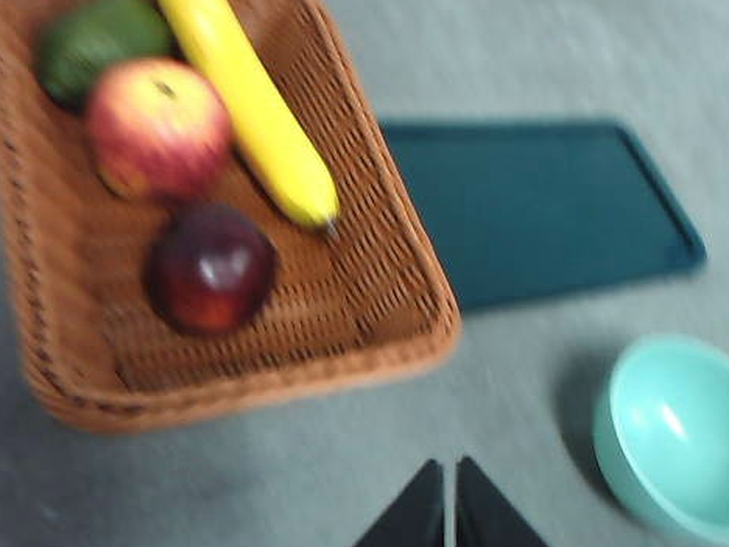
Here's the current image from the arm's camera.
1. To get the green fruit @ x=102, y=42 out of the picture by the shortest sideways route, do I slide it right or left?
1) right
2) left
2)
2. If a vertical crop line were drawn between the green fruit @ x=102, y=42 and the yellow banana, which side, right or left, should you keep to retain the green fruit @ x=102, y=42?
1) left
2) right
1)
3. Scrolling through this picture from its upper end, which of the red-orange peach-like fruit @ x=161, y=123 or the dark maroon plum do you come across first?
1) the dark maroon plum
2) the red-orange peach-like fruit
2)
